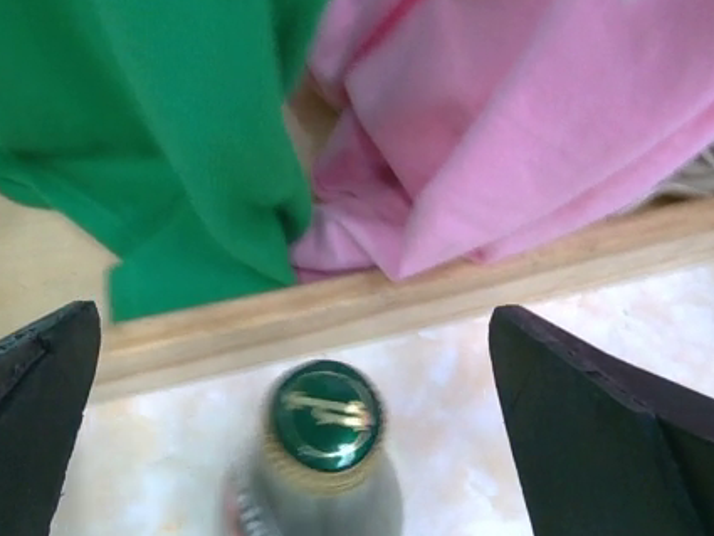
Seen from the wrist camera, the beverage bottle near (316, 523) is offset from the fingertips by 0.2 inches to the right.
